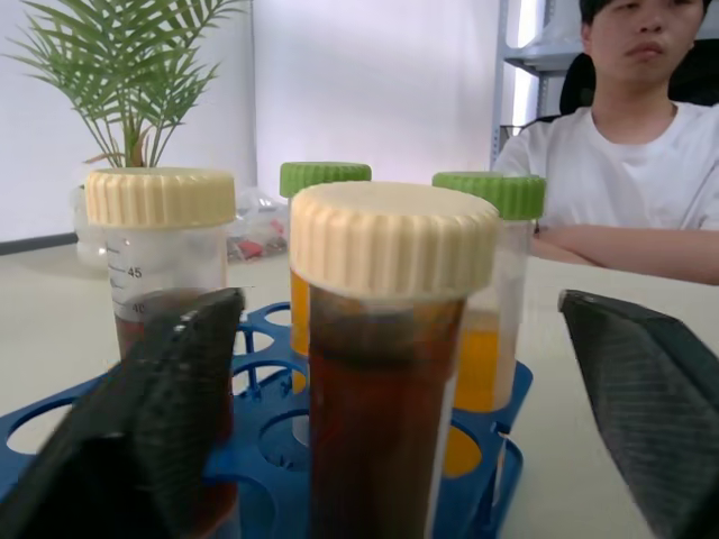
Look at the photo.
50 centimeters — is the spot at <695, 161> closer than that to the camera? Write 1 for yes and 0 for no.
0
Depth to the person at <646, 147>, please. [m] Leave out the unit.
0.716
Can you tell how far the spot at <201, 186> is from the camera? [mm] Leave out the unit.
104
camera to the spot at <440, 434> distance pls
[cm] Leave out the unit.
8.2
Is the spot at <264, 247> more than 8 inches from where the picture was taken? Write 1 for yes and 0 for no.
1
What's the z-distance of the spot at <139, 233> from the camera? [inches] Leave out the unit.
3.9
